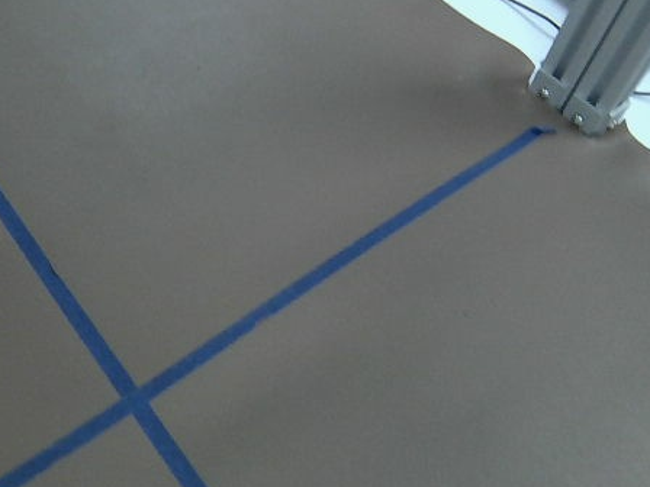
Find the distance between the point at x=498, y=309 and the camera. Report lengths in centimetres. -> Estimated at 41.6 centimetres.
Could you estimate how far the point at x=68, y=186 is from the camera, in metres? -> Roughly 0.424 metres from the viewpoint.
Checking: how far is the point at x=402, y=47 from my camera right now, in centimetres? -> Looks like 54.7 centimetres.
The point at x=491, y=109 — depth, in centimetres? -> About 51.7 centimetres from the camera.
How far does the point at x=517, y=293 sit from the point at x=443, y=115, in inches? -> It's about 6.1 inches.
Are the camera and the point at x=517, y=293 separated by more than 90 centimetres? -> no
